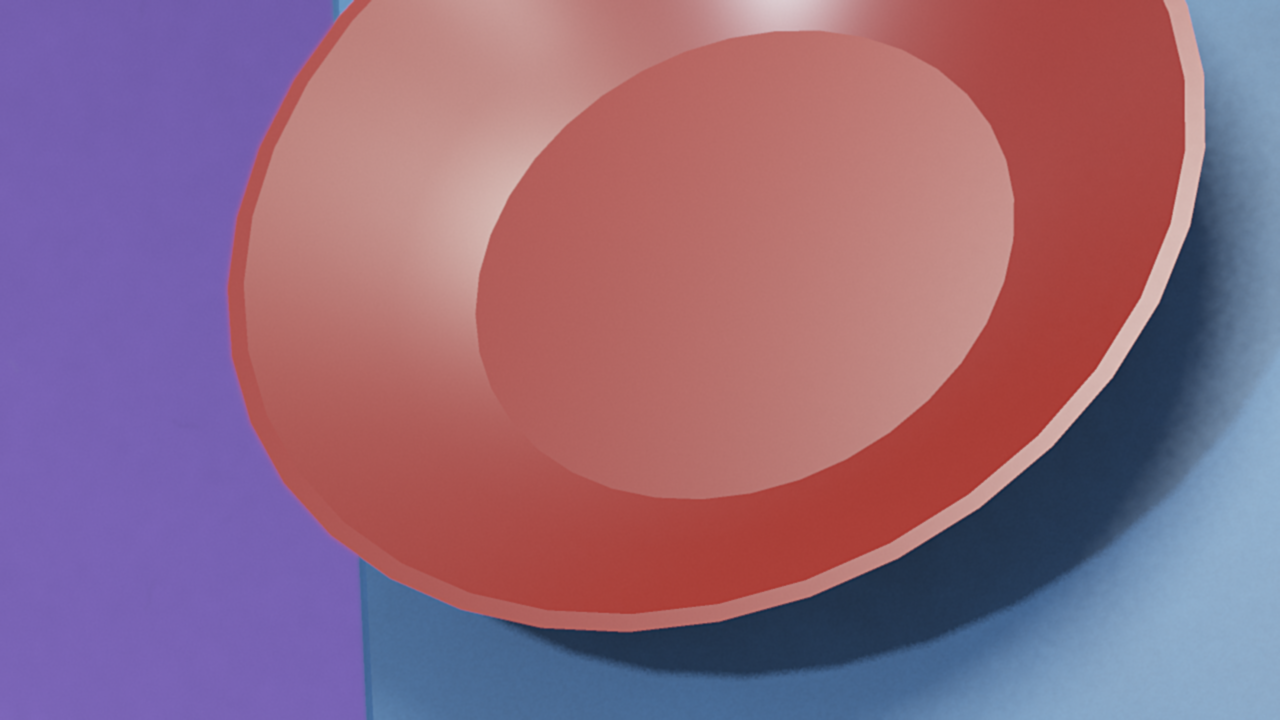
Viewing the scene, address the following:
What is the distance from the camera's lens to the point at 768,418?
2.289 ft

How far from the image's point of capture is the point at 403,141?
0.741 m

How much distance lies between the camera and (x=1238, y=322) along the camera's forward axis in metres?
0.684

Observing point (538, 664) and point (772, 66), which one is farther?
point (772, 66)

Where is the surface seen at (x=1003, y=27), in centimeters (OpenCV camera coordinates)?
(5.9, -5.4, 71.9)

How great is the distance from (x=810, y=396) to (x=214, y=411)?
3.674 feet

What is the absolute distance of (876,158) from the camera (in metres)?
0.719

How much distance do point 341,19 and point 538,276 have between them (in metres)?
0.058

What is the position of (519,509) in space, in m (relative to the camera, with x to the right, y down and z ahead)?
(-0.019, 0.024, 0.697)

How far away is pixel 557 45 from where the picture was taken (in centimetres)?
74.8

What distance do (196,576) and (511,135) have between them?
1.031 metres

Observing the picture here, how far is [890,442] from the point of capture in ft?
2.251

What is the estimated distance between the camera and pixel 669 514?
0.691 metres

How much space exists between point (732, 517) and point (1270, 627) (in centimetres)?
8.7

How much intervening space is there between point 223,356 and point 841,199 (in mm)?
1116

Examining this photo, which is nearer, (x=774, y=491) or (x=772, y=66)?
(x=774, y=491)

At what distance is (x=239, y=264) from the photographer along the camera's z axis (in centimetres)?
72.3

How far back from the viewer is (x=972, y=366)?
2.260 feet

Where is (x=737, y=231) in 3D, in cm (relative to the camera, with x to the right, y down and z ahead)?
(1.6, -2.1, 72.0)

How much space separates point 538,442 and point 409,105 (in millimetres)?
69
